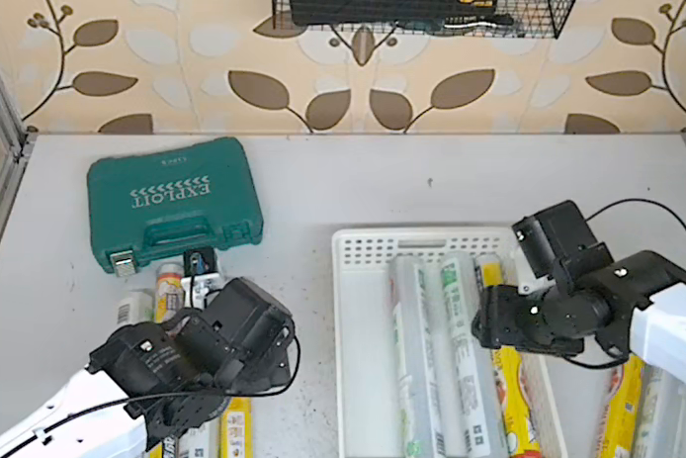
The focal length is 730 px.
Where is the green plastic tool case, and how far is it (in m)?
(129, 197), 1.084 m
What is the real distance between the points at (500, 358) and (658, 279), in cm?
35.8
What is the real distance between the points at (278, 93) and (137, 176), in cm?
26.6
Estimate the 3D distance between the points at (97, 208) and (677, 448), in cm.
82.7
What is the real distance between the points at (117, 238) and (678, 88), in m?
0.92
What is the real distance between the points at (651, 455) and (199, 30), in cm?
83.3
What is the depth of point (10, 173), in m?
1.25
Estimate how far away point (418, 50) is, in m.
1.13
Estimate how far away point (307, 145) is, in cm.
123.3
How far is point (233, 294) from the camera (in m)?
0.59
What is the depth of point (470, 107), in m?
1.21
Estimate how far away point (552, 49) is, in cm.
112.9
